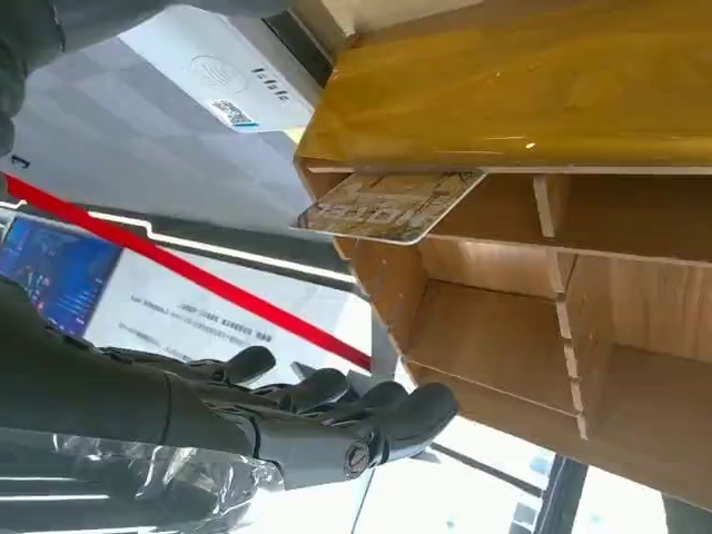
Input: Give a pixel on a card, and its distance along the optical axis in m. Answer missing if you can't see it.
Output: (388,205), 0.155 m
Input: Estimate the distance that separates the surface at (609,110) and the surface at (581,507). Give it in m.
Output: 3.447 m
